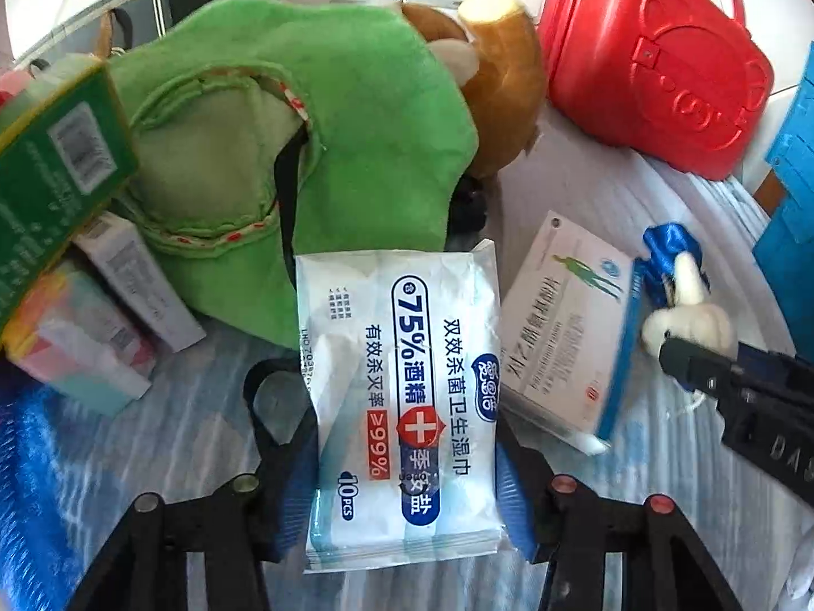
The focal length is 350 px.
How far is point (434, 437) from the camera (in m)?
0.10
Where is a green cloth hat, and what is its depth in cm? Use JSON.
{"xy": [293, 126], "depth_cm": 11.7}
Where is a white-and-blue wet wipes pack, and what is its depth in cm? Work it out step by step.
Position in the image: (403, 398)
Endpoints: (315, 409), (497, 404)
Span in pixels = sqrt((497 - 315)**2 + (409 - 404)**2) = 182 px
Physical span ~ 5.7 cm
Depth = focal length * physical span / span in pixels = 350 * 5.7 / 182 = 11.0 cm
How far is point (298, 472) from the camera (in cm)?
8.3
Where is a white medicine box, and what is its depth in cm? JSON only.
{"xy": [566, 341], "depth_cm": 14.3}
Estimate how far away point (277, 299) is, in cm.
13.2
